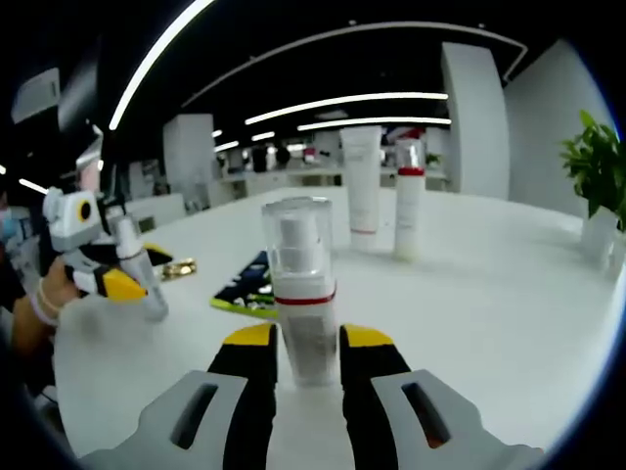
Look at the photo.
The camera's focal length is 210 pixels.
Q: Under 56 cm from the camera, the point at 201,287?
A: Yes
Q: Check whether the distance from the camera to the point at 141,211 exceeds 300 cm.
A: No
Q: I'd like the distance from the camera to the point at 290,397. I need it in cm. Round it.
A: 12 cm
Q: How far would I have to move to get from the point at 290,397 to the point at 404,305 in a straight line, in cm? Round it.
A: 15 cm
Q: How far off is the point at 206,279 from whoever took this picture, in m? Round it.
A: 0.28 m
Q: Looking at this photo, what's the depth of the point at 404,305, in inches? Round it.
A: 8 in
